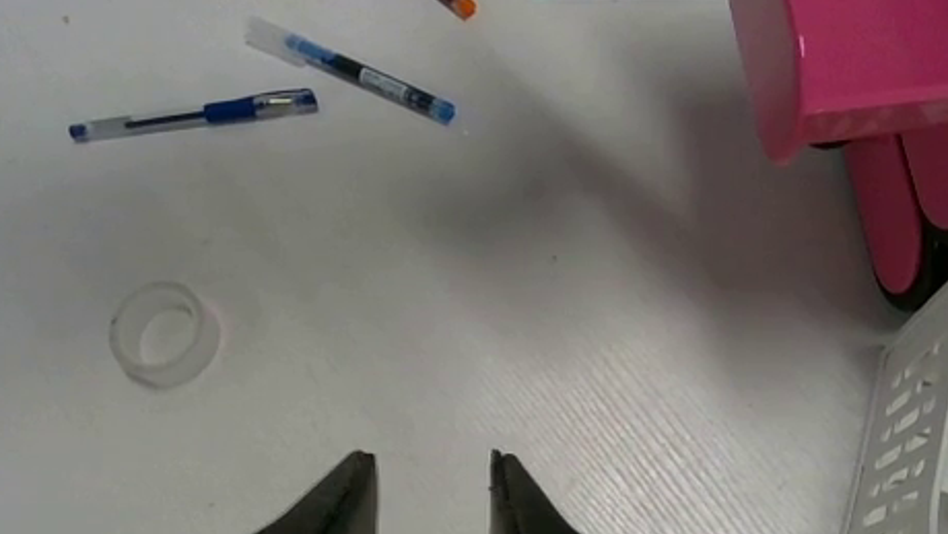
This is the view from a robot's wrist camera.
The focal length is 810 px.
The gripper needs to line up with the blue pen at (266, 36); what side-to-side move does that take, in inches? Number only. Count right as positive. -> -4.5
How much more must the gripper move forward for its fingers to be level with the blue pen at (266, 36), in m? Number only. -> 0.378
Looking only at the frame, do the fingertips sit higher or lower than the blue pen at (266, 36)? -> lower
